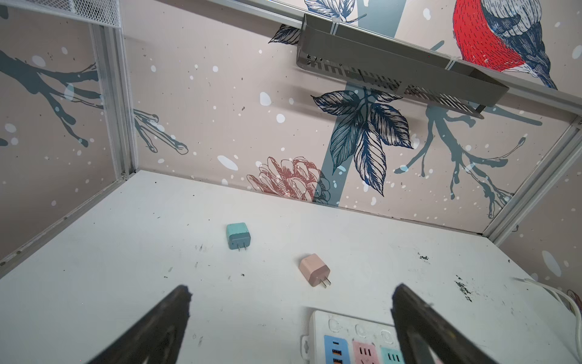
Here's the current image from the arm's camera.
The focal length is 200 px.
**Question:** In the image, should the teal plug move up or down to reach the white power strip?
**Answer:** Down.

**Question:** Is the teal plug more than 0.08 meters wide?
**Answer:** No.

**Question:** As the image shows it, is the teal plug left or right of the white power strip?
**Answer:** Left.

